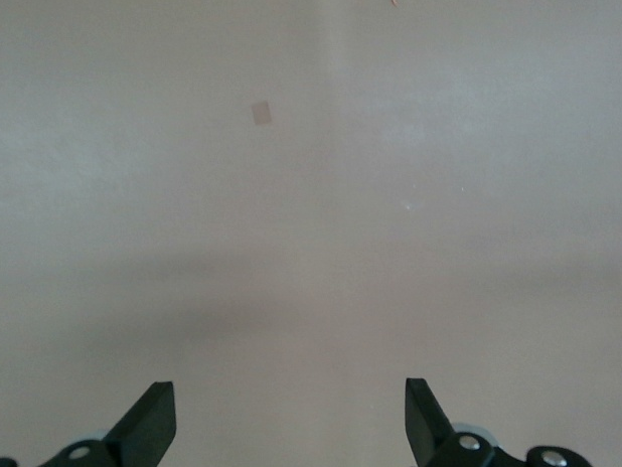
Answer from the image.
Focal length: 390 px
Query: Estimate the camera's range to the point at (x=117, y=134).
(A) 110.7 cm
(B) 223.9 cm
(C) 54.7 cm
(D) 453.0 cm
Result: (C)
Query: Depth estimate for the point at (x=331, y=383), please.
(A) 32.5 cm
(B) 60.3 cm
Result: (B)
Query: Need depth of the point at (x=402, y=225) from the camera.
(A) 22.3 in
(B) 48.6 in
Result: (A)
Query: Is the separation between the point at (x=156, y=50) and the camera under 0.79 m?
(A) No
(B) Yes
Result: (B)
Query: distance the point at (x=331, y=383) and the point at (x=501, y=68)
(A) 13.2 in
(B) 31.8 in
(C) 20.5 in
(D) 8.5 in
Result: (C)
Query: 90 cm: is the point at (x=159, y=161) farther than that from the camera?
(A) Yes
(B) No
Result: (B)
